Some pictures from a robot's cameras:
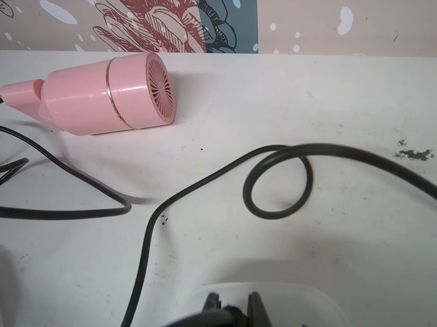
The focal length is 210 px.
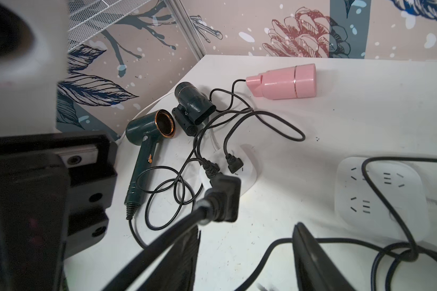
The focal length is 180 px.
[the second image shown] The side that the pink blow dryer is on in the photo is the right.
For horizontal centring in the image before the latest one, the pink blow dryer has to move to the right.
